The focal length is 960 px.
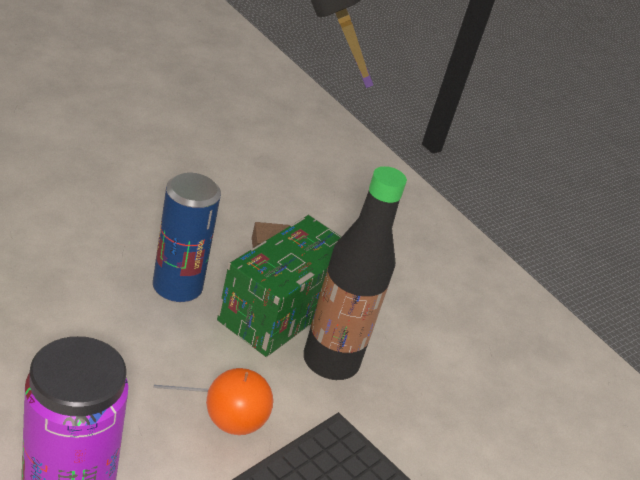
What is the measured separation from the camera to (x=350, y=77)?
2.89 meters

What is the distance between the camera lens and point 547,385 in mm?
1020

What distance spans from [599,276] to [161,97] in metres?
1.44

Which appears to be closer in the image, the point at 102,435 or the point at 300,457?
the point at 102,435

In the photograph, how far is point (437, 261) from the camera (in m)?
1.14

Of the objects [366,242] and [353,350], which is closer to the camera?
[366,242]

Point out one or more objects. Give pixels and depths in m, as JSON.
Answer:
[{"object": "bottle", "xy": [356, 282], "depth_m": 0.879}, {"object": "jar", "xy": [74, 411], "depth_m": 0.688}]

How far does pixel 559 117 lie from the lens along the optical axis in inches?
117.31

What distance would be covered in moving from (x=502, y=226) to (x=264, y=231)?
1479 mm

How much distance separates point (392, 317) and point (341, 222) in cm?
16.3

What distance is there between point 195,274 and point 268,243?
0.262 feet

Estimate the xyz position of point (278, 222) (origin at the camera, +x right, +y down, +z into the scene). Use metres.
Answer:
(-0.049, -0.021, 1.136)

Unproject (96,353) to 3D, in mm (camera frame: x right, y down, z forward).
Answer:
(-168, 85, 724)

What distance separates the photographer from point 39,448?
0.72 m

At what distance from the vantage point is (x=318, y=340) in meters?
0.94

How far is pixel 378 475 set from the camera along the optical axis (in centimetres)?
85.8

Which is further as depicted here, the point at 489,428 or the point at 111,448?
the point at 489,428

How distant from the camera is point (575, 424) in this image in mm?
984
